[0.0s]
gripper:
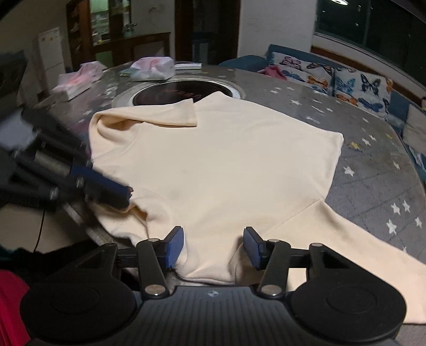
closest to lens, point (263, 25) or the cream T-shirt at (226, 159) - the cream T-shirt at (226, 159)
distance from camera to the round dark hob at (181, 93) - 43.9 centimetres
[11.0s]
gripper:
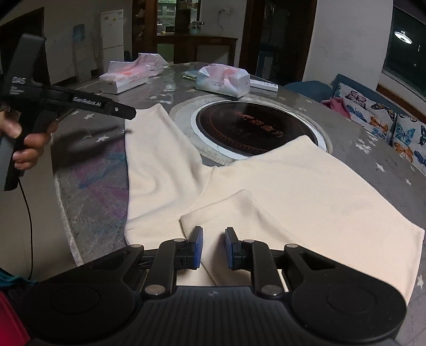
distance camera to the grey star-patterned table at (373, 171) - 28.8 centimetres
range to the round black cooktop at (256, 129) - 34.3 centimetres
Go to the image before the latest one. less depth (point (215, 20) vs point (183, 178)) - point (183, 178)
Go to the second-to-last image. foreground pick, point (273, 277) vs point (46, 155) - point (273, 277)
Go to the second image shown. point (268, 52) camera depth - 263.5 centimetres
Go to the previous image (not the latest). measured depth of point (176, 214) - 18.0 centimetres
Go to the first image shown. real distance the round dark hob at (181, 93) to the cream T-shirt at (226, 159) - 28.8 centimetres
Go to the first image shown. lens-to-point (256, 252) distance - 10.4 centimetres
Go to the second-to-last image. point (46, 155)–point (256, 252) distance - 17.7 centimetres
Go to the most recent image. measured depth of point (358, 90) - 125.3 centimetres
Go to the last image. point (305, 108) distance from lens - 46.9 centimetres
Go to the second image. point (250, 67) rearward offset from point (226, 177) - 205.3 centimetres
